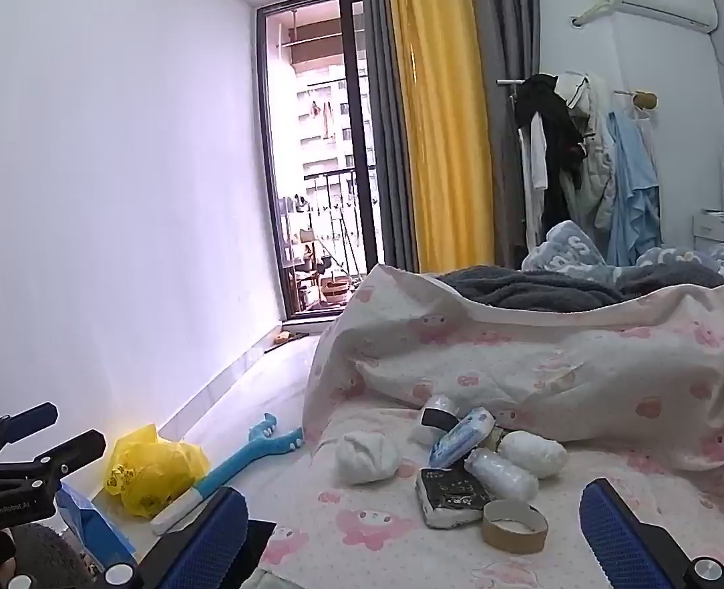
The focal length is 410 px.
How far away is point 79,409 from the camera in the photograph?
971 millimetres

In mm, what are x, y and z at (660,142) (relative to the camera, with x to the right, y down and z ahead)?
(1720, -1014, 1874)

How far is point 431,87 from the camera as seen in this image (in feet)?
6.447

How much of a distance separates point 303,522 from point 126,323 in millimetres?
1197

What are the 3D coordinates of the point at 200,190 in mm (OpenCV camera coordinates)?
(-761, -508, 1791)

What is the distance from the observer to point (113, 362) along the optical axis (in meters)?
1.159

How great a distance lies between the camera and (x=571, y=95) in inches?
67.81

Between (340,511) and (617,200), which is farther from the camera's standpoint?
(617,200)

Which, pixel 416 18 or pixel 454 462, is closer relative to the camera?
pixel 454 462

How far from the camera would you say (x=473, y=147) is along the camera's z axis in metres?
2.016

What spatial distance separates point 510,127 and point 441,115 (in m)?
0.363

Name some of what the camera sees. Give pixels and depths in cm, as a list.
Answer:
- blue wet-wipe pack (460, 436): 37.1 cm
- brown tape core (513, 525): 26.5 cm
- crumpled white tissue (366, 457): 36.6 cm
- dark wrapper (449, 496): 31.0 cm

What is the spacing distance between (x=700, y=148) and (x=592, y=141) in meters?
0.907

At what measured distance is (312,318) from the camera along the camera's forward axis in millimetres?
2715

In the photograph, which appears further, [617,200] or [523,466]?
[617,200]

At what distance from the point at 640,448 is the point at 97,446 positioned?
499 mm

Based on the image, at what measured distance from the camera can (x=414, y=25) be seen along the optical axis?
1915 millimetres

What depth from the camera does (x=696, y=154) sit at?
1815 millimetres
